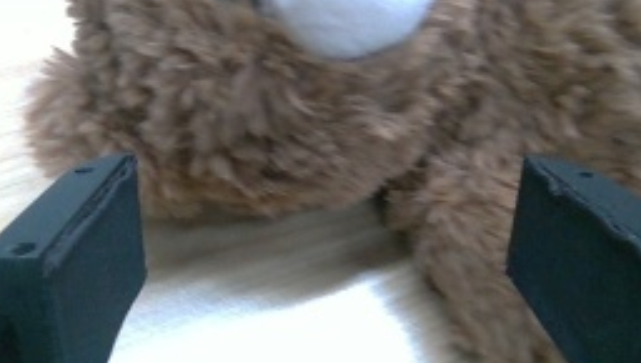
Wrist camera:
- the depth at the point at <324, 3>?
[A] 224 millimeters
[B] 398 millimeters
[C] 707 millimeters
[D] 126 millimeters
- [D] 126 millimeters
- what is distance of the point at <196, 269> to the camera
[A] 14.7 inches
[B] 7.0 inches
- [B] 7.0 inches
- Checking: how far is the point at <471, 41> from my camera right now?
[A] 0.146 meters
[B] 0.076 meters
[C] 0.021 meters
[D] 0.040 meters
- [A] 0.146 meters
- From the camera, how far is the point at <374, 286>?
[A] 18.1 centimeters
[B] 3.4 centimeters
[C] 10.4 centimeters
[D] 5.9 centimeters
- [A] 18.1 centimeters
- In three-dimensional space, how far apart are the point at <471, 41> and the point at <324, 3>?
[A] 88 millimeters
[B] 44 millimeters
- [B] 44 millimeters
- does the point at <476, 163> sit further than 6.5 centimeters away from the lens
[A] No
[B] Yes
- [B] Yes
